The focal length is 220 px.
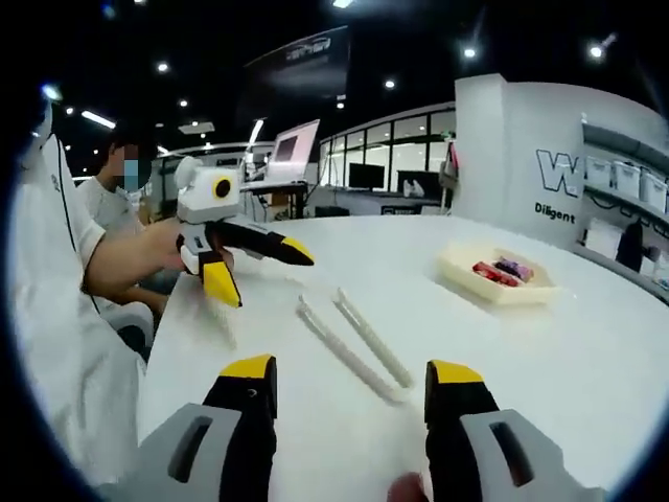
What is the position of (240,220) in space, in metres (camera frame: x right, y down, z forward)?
(-0.138, -0.054, 0.259)

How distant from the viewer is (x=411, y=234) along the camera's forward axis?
58.5 centimetres

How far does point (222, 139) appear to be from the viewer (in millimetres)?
4113

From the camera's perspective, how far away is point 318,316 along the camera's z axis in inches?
8.40

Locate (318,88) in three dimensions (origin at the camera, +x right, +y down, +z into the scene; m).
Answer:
(-0.105, -0.619, 0.607)

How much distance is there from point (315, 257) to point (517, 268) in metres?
0.357

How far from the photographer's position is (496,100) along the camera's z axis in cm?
173.3

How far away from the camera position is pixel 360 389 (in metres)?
0.132

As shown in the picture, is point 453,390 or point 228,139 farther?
point 228,139

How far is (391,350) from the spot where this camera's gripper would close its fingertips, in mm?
39

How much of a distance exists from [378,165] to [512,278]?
10.462 ft

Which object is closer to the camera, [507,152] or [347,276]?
[347,276]

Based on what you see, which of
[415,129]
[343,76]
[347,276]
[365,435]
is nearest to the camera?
[365,435]

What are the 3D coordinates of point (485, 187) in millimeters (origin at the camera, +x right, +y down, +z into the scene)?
(1716, -922, 2261)

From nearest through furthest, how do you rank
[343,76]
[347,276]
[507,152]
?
1. [347,276]
2. [343,76]
3. [507,152]

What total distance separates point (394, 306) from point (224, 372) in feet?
0.625

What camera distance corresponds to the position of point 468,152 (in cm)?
230.9

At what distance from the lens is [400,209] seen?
7.848ft

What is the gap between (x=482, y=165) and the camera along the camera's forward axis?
2.212 meters

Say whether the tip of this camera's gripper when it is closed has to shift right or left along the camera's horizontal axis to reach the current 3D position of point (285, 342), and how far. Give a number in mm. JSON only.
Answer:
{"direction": "left", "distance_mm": 64}

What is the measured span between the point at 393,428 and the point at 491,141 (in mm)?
3031

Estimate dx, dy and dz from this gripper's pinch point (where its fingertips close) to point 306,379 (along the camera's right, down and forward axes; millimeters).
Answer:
(-40, 27, 11)

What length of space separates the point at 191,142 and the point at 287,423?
19.830 ft

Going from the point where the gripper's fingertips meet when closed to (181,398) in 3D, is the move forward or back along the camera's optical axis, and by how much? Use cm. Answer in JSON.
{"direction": "back", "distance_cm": 3.1}

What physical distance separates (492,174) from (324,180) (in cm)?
461.6

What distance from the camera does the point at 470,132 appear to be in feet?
7.210

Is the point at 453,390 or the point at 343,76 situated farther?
the point at 343,76
